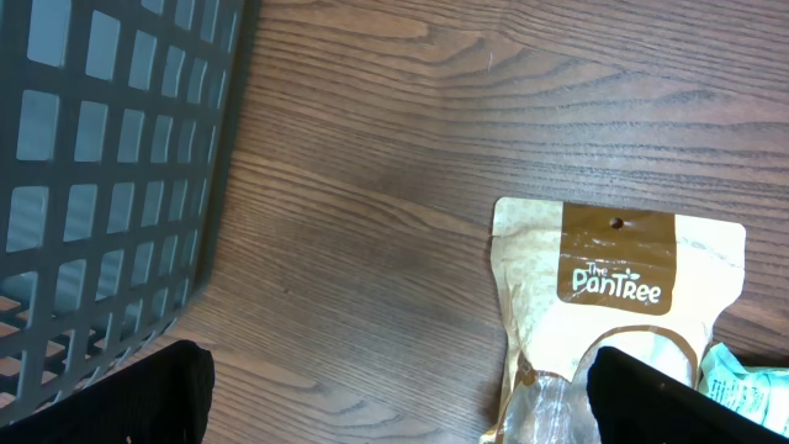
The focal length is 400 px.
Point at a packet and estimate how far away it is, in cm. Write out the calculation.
Position in the image: (620, 278)
Edge pixels: (503, 320), (712, 332)
Size in pixels = √((712 − 503)² + (332 − 320)²) = 209 px
Real size ≈ 13.2 cm
Distance = focal length × real size ÷ size in pixels = 400 × 13.2 ÷ 209 = 25.3 cm
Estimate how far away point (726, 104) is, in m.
0.247
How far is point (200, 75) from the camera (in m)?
0.234
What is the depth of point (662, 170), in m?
0.258
